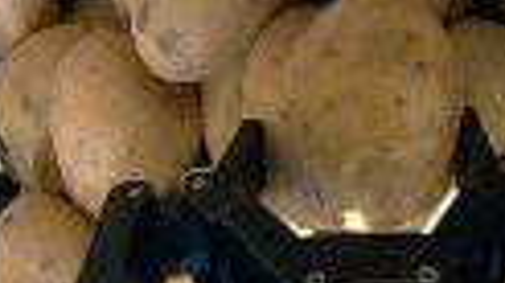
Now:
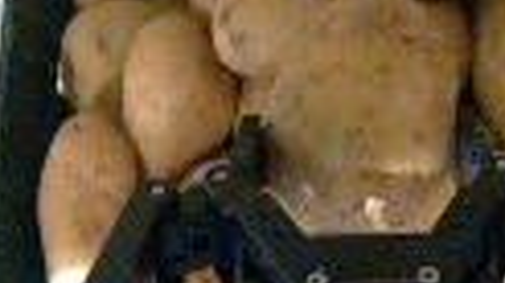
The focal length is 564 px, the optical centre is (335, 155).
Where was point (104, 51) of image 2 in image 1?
[30, 106]
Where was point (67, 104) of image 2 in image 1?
[8, 183]
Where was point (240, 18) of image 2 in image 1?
[163, 11]
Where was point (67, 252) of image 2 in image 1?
out of view
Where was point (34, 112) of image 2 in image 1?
out of view
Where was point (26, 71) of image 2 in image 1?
out of view
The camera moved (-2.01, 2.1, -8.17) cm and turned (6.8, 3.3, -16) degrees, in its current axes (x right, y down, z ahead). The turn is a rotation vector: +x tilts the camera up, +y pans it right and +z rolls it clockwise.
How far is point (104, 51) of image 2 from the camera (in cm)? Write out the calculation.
Match in image 1: (30, 106)
Lens distortion: too large to triangulate
Depth ≈ 37.9 cm
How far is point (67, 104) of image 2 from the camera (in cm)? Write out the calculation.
Match in image 1: (8, 183)
Lens distortion: too large to triangulate
Depth ≈ 40.4 cm
